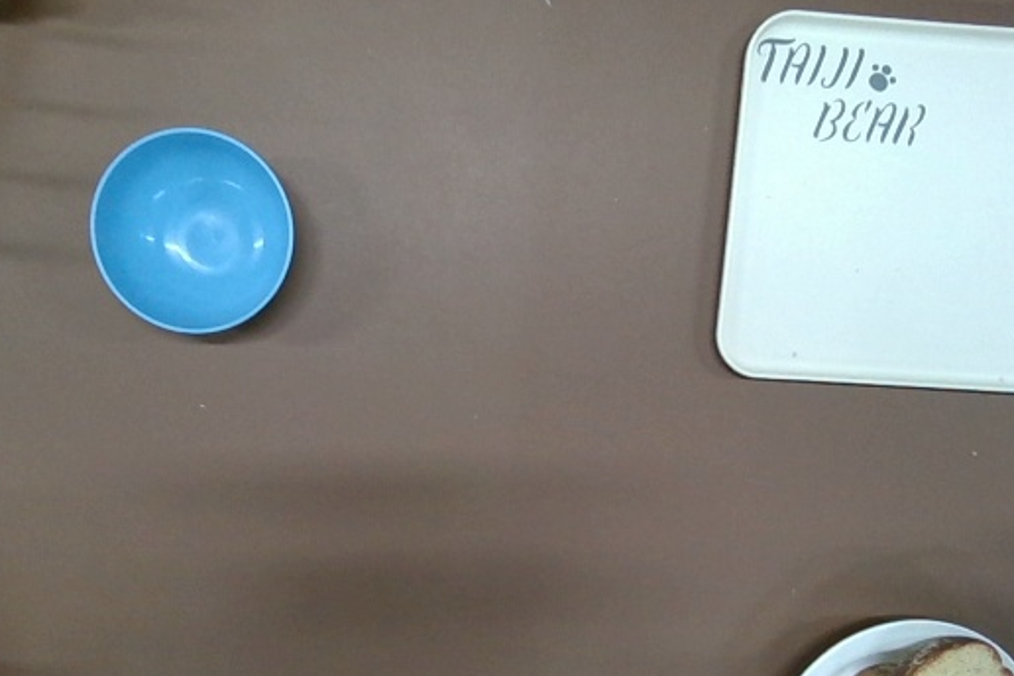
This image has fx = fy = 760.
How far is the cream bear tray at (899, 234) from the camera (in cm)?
55.8
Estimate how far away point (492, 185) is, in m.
0.56
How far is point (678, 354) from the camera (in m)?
0.58
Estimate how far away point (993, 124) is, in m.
0.56
